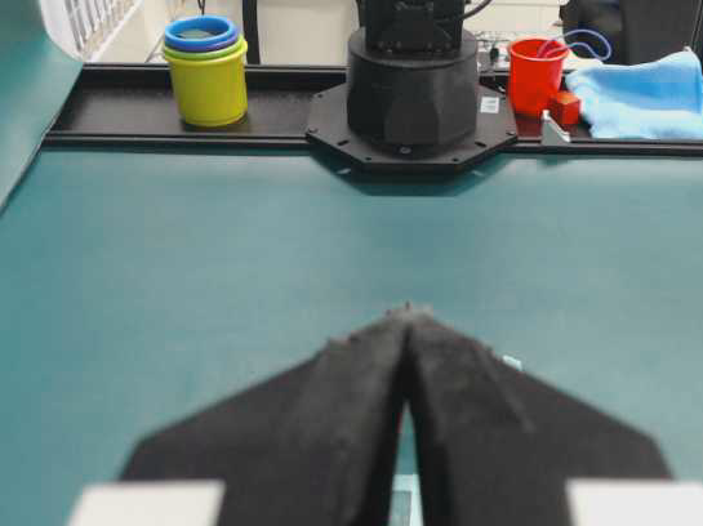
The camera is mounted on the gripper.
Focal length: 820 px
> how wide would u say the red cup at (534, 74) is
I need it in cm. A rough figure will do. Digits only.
5
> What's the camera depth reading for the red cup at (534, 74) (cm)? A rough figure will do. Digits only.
79
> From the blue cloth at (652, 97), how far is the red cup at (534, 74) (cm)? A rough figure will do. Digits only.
14
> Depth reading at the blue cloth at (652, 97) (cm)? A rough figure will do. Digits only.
84
